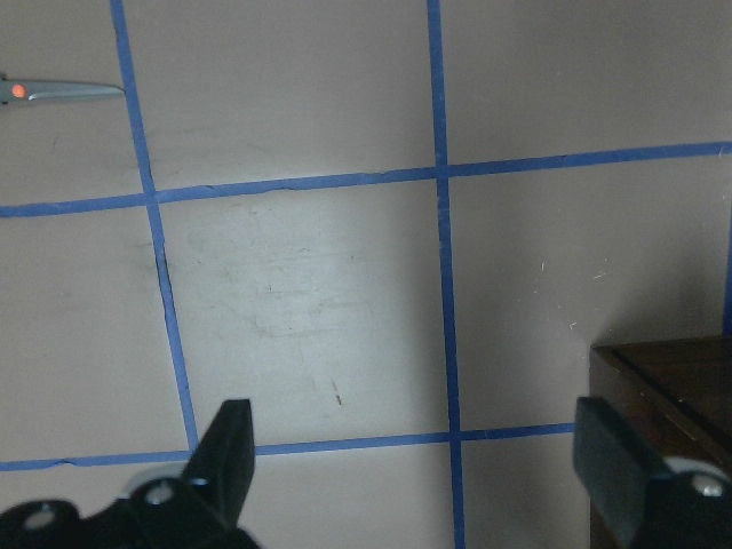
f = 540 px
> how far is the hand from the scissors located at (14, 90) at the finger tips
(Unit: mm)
428
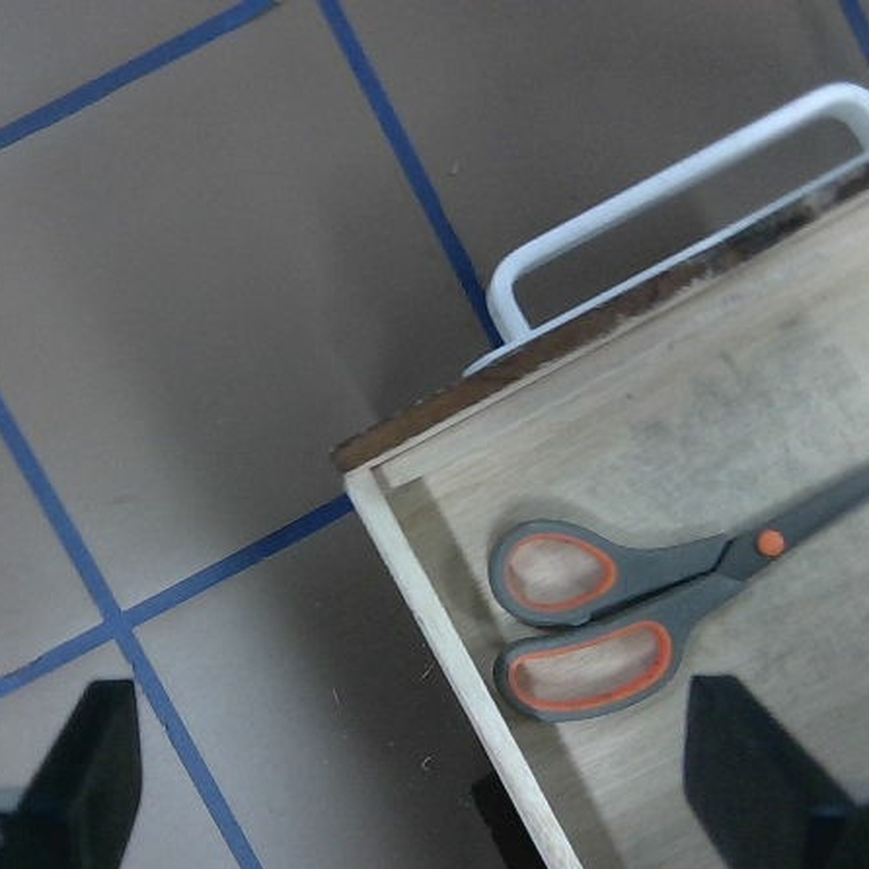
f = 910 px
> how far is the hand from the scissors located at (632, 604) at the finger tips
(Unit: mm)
184
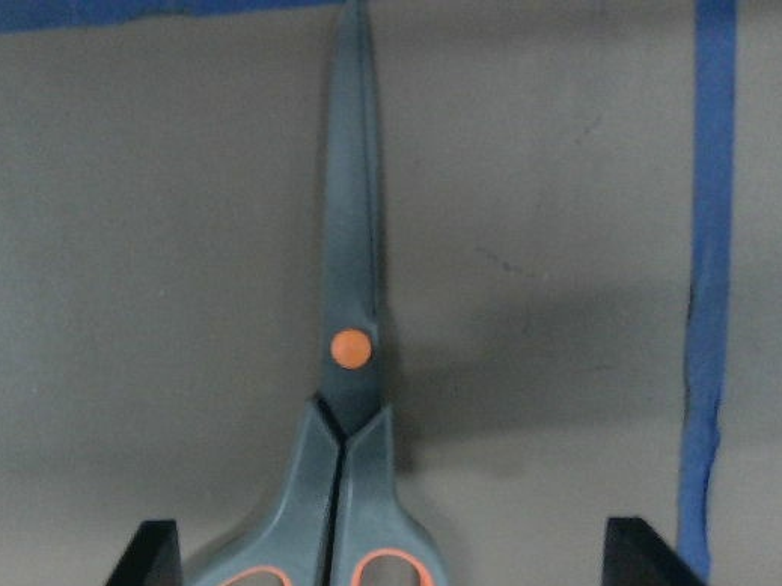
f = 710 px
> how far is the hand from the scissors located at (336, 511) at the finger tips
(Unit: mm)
34
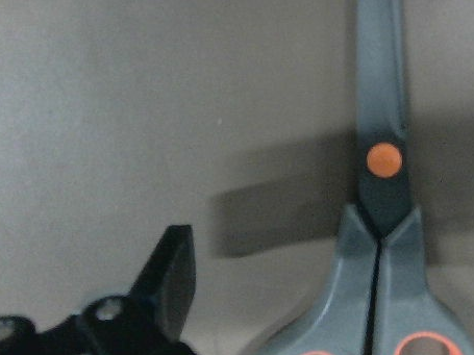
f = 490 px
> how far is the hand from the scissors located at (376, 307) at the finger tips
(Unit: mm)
25
